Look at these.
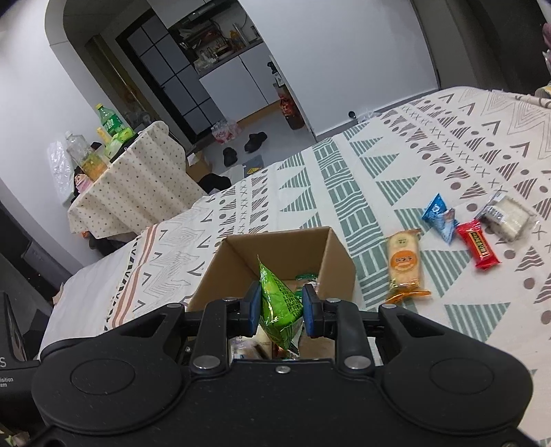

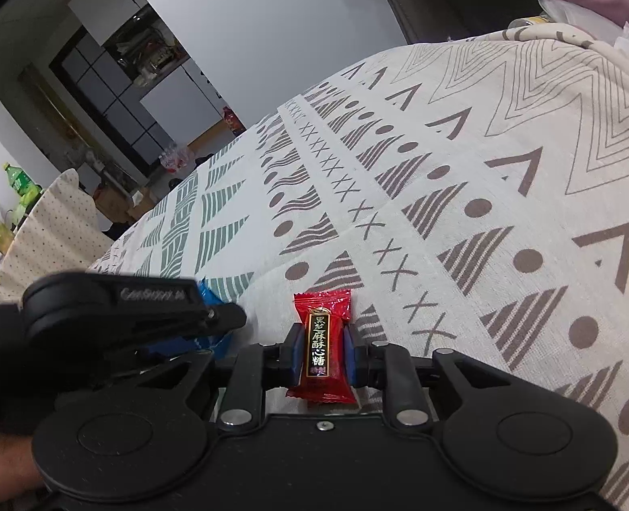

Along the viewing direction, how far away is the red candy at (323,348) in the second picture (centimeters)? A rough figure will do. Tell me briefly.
Roughly 12 centimeters.
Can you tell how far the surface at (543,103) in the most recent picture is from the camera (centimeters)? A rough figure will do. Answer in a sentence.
The depth is 16 centimeters.
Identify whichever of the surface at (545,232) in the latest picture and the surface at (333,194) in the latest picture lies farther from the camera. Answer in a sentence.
The surface at (333,194) in the latest picture is the farther one.
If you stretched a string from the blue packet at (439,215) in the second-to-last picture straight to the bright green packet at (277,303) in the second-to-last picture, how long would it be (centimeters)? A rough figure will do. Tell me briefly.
26 centimeters
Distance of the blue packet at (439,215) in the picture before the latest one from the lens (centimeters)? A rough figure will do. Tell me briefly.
Looks like 28 centimeters.
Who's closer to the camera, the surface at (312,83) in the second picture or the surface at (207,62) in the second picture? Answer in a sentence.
I'd say the surface at (207,62) in the second picture.
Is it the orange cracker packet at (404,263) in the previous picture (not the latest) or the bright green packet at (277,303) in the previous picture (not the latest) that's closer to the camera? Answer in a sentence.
Pretty sure it's the bright green packet.
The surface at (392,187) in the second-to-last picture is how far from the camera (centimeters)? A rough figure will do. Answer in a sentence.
It's roughly 39 centimeters from the lens.
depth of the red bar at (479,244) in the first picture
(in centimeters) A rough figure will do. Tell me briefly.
About 23 centimeters from the camera.
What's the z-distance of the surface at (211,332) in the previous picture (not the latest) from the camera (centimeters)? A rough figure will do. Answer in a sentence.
The surface at (211,332) in the previous picture (not the latest) sits about 7 centimeters away.
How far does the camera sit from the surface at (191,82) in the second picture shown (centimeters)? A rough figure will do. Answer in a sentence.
I'd estimate 205 centimeters.
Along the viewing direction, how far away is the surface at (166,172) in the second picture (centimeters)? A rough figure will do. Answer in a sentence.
Its depth is about 253 centimeters.
